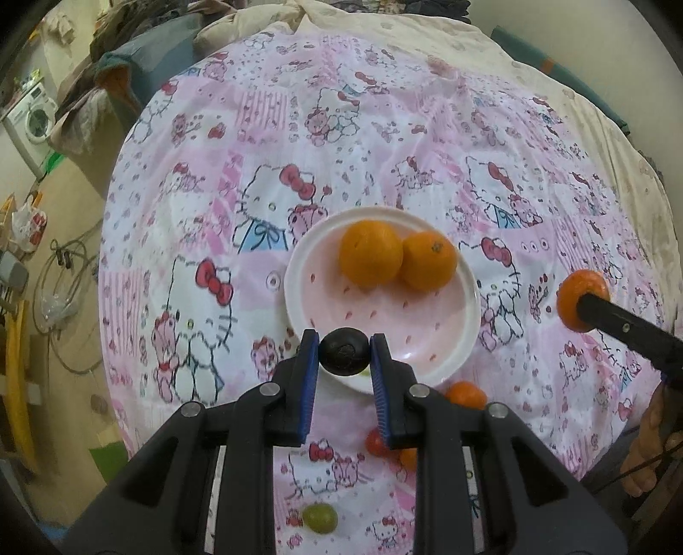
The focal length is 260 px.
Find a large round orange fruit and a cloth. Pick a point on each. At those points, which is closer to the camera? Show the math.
Large round orange fruit: at (371, 249), depth ≈ 23.0 cm
Cloth: at (311, 124), depth ≈ 36.5 cm
Compare the depths: 23.0 < 36.5
Answer: large round orange fruit
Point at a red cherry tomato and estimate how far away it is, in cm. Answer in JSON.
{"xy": [375, 445], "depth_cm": 18.5}
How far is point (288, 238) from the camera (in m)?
0.270
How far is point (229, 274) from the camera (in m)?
0.240
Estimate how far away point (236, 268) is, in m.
0.244
